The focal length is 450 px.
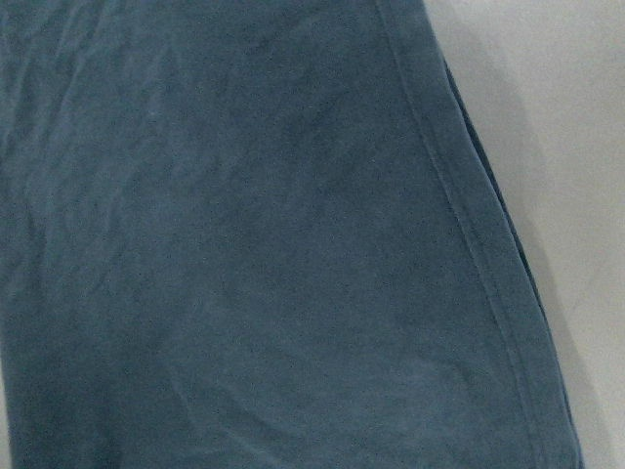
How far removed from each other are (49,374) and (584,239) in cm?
37.7

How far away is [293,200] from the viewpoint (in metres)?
0.264

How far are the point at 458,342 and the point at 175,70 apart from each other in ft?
0.762

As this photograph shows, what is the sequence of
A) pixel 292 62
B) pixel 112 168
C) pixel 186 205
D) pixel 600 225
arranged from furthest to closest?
pixel 112 168, pixel 186 205, pixel 292 62, pixel 600 225

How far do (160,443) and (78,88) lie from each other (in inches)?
9.90

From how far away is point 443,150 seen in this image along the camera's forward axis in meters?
0.228

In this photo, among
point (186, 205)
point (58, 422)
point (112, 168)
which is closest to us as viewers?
point (186, 205)

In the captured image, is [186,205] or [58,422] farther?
[58,422]

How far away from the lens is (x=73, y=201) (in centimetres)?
32.8

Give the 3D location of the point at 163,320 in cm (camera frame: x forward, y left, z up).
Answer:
(30.4, 10.1, -5.9)

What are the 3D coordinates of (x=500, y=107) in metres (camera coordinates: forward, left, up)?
(0.226, -0.093, 0.063)

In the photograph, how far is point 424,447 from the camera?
0.250 m

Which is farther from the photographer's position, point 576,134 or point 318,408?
point 318,408

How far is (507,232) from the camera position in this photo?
8.75 inches

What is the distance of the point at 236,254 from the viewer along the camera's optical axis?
0.913 ft

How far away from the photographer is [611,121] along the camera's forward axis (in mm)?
209

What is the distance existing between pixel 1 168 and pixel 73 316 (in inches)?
5.09

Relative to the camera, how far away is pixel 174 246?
0.296 m

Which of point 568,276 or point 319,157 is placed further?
point 319,157

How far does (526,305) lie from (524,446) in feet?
0.241

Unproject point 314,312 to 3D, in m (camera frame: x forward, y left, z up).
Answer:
(0.264, -0.001, -0.046)

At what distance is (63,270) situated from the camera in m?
0.339

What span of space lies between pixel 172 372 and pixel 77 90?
20.5cm
